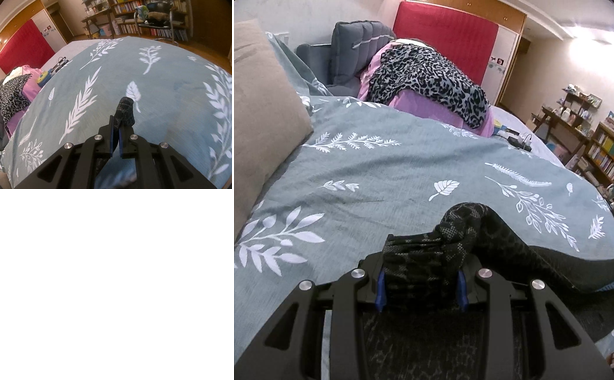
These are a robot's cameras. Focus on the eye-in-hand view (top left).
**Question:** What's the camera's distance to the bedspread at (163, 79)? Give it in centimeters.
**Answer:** 26.2

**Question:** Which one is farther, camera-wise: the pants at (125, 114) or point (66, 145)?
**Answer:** pants at (125, 114)

